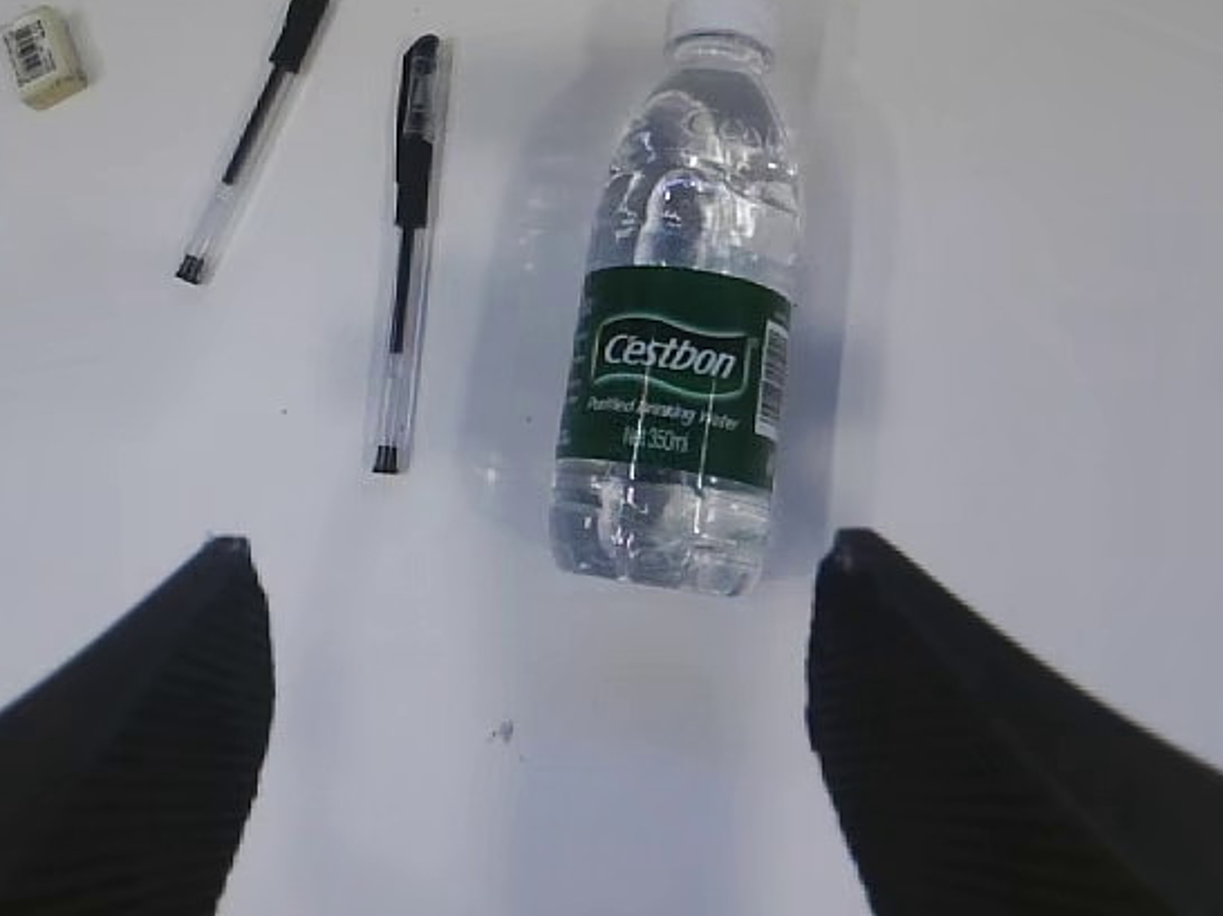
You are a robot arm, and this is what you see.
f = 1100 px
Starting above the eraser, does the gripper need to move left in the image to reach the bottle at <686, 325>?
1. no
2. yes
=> 1. no
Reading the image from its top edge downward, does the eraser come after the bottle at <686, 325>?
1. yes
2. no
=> 2. no
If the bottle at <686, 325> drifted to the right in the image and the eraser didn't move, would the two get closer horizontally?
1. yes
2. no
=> 2. no
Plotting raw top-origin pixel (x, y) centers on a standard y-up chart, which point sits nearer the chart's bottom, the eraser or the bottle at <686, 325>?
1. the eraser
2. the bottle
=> 1. the eraser
